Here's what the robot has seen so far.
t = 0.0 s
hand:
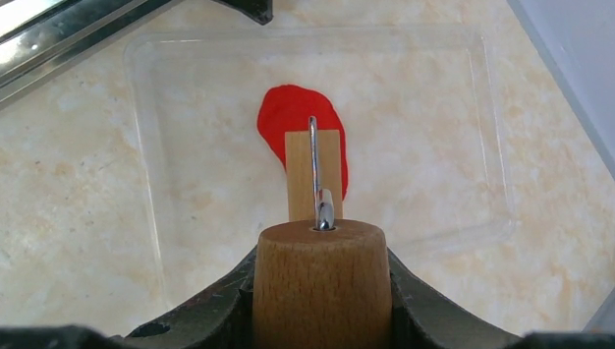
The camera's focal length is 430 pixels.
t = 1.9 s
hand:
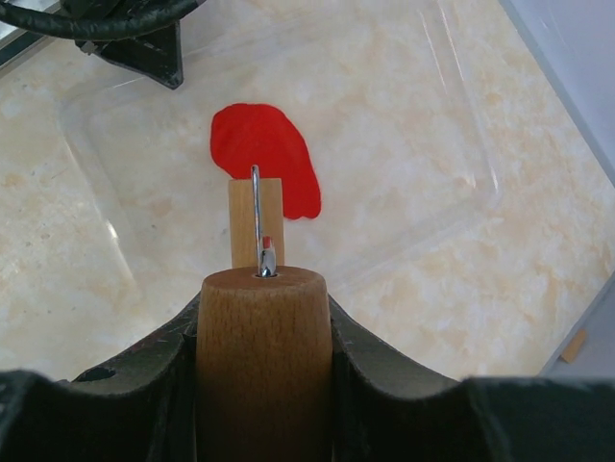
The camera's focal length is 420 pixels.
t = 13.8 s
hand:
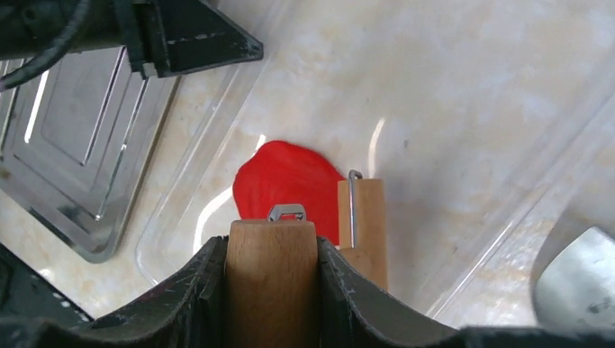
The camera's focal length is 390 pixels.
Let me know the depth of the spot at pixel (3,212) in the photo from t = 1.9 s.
About 30.0 centimeters
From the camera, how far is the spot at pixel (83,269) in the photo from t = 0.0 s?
About 35.9 centimeters
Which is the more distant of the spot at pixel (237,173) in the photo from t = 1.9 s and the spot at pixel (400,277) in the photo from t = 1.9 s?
The spot at pixel (400,277) in the photo from t = 1.9 s
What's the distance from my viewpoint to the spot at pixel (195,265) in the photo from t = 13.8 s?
About 10.6 centimeters
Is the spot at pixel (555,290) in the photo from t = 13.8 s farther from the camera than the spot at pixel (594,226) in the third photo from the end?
No
